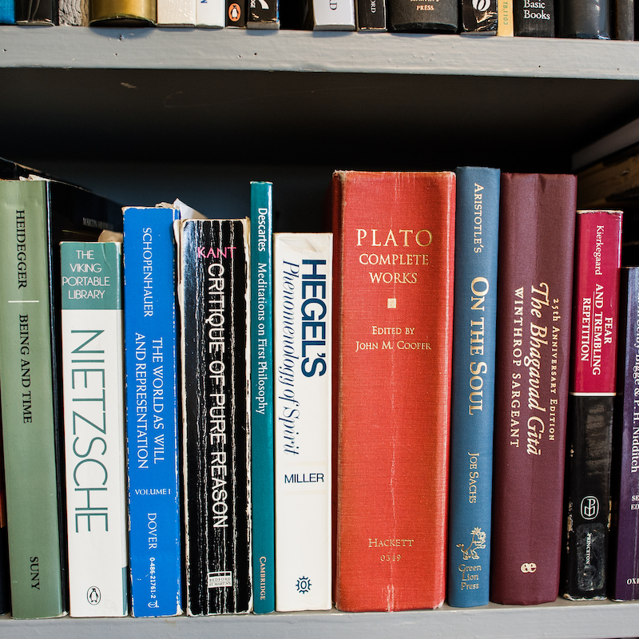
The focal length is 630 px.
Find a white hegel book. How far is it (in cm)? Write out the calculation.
Pixel: (302, 415)
Edges: (302, 233), (302, 607)
Size in pixels = 607 − 233 = 374 px
True size ≈ 20.0 cm
Depth = focal length × true size / size in pixels = 630 × 20.0 / 374 = 33.7 cm
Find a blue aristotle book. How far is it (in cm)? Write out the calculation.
Pixel: (474, 387)
Edges: (467, 605), (477, 167)
Size in pixels = √((477 − 467)² + (605 − 167)²) = 438 px
True size ≈ 23.8 cm
Depth = focal length × true size / size in pixels = 630 × 23.8 / 438 = 34.2 cm
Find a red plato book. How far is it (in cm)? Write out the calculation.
Pixel: (390, 386)
Edges: (390, 609), (394, 175)
Size in pixels = √((394 − 390)² + (609 − 175)²) = 434 px
True size ≈ 23.3 cm
Depth = focal length × true size / size in pixels = 630 × 23.3 / 434 = 33.8 cm
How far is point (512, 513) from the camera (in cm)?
34.2
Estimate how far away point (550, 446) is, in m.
0.341
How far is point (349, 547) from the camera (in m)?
0.338
